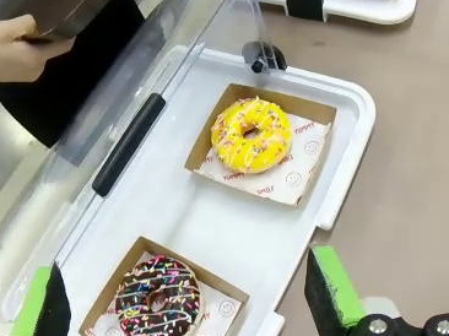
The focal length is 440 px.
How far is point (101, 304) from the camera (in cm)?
45.5
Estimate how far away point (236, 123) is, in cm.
51.4
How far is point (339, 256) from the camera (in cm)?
43.1
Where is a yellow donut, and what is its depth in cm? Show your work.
Pixel: (250, 133)
Edge pixels: (221, 159), (284, 112)
Span in the image = √((284 - 221)² + (159 - 112)²) = 79 px
True span ≈ 9.2 cm
Depth = focal length · true span / span in the image = 440 · 9.2 / 79 = 51.2 cm
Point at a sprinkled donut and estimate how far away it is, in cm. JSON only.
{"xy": [160, 280], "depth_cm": 43.4}
